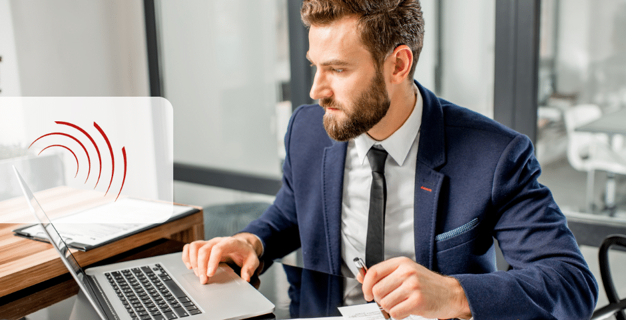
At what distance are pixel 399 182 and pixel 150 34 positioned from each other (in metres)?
2.39

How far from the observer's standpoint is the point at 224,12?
2.82m

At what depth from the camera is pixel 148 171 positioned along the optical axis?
1400 millimetres

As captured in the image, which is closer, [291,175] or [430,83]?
[291,175]

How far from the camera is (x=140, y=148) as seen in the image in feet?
4.77

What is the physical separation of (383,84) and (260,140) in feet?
5.49

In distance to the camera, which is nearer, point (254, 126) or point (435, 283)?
point (435, 283)

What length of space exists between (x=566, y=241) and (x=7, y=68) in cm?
265

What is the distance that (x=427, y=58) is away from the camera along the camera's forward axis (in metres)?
2.19

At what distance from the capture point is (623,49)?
1766 mm

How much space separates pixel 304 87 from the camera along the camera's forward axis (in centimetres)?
250

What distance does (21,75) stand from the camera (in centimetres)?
260

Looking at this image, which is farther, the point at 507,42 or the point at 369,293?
the point at 507,42

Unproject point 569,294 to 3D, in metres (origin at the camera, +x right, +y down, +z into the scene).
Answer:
(0.50, 0.26, 0.97)

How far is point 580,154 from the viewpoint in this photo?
1.94 metres

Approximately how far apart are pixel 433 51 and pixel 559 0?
1.70 ft

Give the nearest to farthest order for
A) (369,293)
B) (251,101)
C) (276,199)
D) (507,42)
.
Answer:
(369,293) < (276,199) < (507,42) < (251,101)

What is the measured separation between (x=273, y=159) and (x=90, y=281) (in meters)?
1.79

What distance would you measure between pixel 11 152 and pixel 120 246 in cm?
41

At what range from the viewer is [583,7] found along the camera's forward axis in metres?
1.82

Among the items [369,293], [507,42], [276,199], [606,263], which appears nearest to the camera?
[369,293]

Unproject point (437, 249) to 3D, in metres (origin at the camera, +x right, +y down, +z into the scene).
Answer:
(0.29, 0.21, 1.18)

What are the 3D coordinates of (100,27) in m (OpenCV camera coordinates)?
(-1.24, -0.78, 2.93)
